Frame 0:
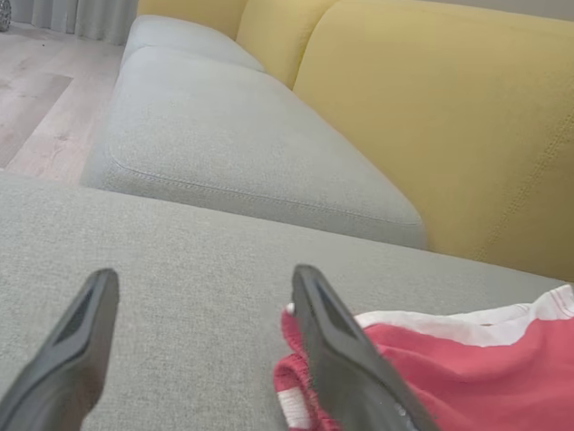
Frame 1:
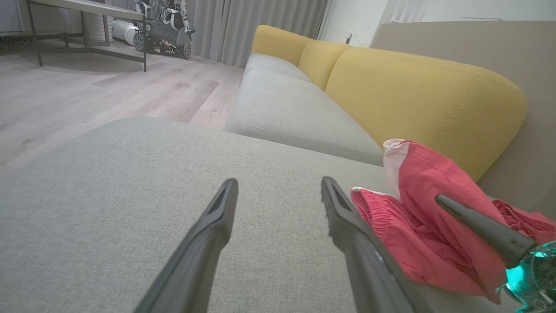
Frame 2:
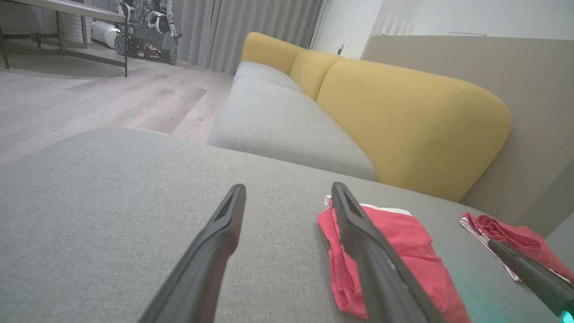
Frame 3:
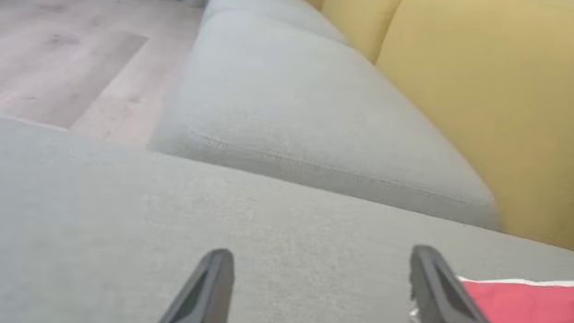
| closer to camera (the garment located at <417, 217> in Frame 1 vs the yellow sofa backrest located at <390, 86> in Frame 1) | The garment. |
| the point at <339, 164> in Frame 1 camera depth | 18.2 in. |
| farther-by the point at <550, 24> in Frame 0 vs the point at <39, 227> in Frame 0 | 18.3 in. |
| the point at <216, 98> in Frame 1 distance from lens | 70.9 in. |
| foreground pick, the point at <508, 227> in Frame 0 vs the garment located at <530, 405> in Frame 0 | The garment located at <530, 405> in Frame 0. |
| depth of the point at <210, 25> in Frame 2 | 120.7 in. |
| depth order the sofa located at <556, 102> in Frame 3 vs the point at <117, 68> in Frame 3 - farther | The point at <117, 68> in Frame 3. |
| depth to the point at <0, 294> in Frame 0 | 9.8 in. |
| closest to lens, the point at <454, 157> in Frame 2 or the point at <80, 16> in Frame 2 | The point at <454, 157> in Frame 2. |
